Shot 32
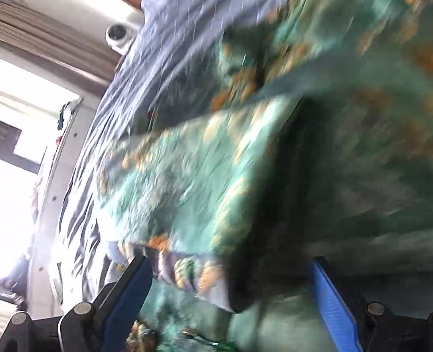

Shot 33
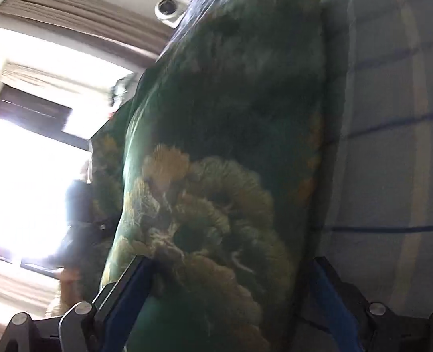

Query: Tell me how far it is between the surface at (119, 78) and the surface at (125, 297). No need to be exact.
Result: 102 in
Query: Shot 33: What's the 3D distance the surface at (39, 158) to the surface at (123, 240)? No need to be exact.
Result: 120 in
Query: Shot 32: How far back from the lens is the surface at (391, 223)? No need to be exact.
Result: 4 in
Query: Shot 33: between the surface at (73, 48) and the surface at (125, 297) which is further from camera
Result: the surface at (73, 48)
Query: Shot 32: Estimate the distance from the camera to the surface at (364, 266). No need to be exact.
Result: 4 in
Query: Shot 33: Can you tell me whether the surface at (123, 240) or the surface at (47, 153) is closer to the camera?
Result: the surface at (123, 240)
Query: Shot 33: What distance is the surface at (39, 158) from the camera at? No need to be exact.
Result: 93 in
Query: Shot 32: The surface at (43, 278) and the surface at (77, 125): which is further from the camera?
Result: the surface at (77, 125)
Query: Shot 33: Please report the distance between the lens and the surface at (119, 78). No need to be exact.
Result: 89 in
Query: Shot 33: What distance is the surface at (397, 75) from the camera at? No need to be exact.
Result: 3 in
